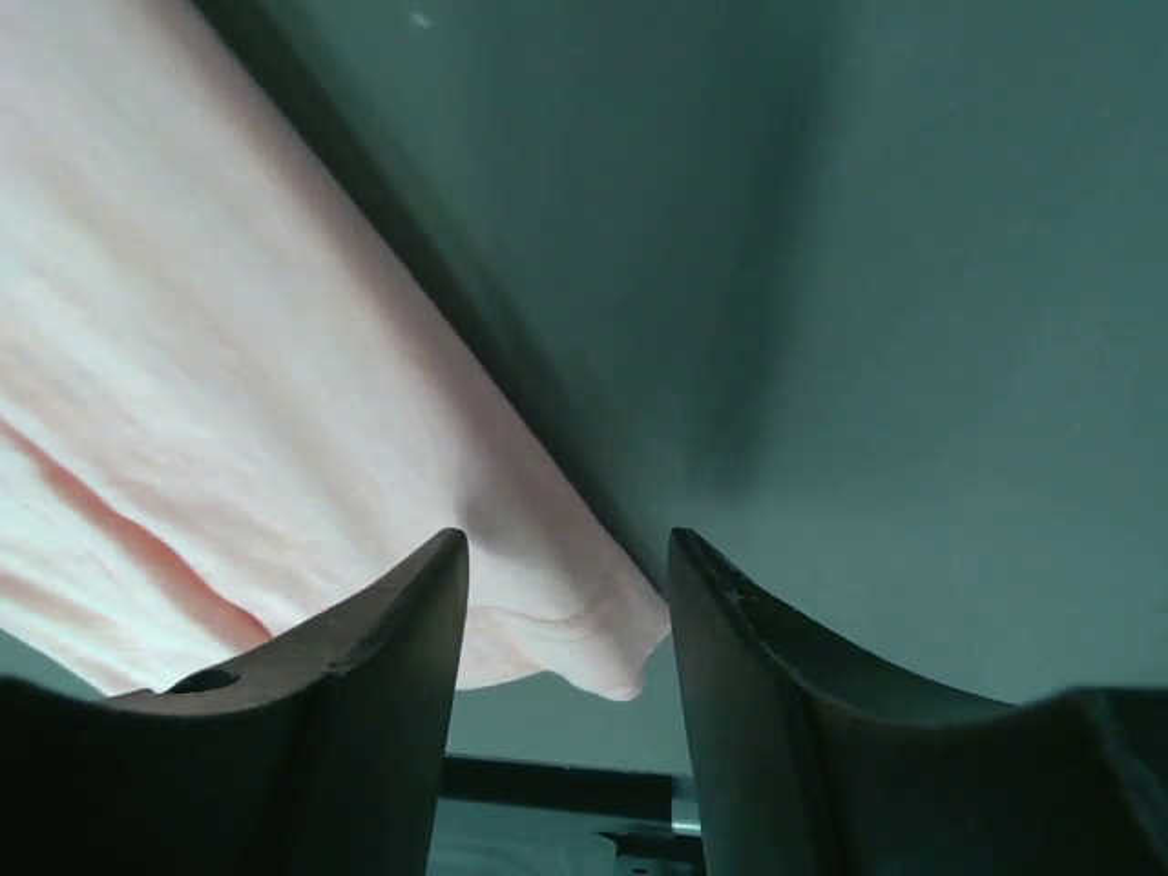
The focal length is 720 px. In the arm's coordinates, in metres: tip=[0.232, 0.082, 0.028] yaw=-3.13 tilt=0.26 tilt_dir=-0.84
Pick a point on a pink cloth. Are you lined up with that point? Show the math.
Pink cloth: pixel (245, 418)
Where the gripper would land: (577, 499)
Error right in the image ≈ -0.075 m
Error up in the image ≈ 0.012 m
Image right, in the arm's axes = (cos(yaw), sin(yaw)) = (cos(-3.13), sin(-3.13)) = (-1.000, -0.012)
Image up, in the arm's axes = (-sin(yaw), cos(yaw)) = (0.012, -1.000)
Move = error right * image right + error up * image up = -0.075 * (-1.000, -0.012) + 0.012 * (0.012, -1.000) = (0.075, -0.011) m
Target = tip + move = (0.232, 0.082) + (0.075, -0.011) = (0.307, 0.071) m
Distance to move = sqrt(0.075^2 + (-0.011)^2) = 0.076 m
Lined up (within 0.02 m)? 0.076 >= 0.02, so no
